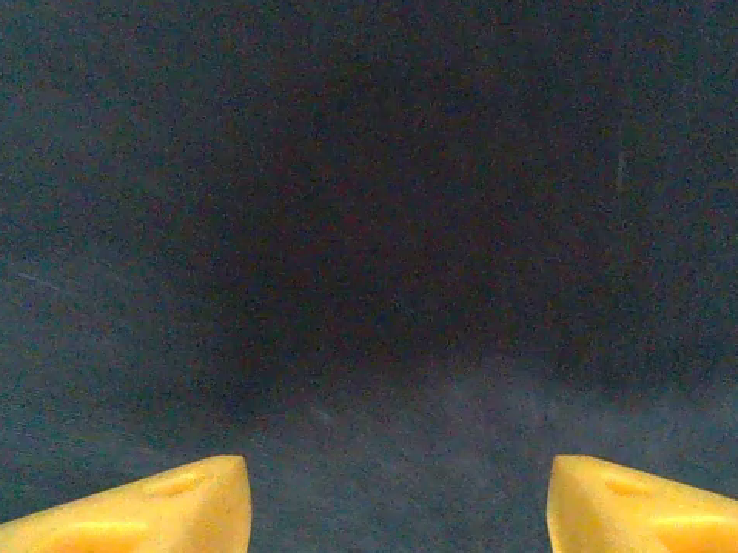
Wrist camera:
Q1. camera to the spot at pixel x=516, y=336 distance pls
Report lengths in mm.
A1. 105mm

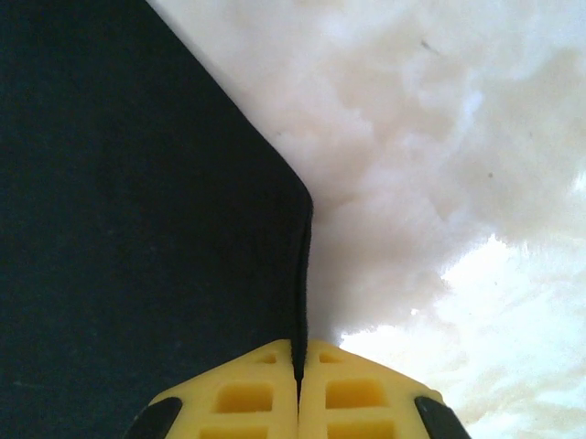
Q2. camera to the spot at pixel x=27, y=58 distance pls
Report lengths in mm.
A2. 116mm

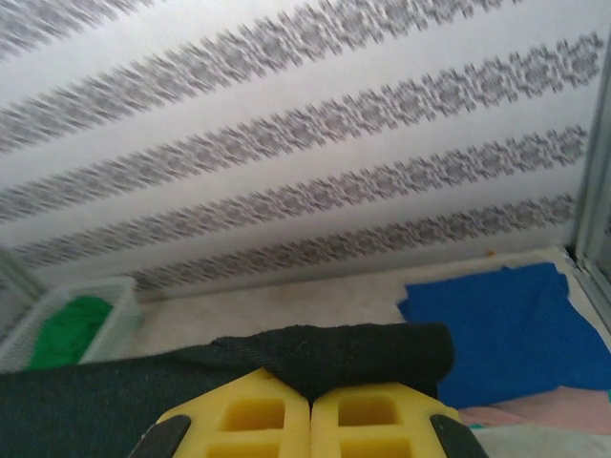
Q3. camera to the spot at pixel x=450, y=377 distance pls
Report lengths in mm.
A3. 495mm

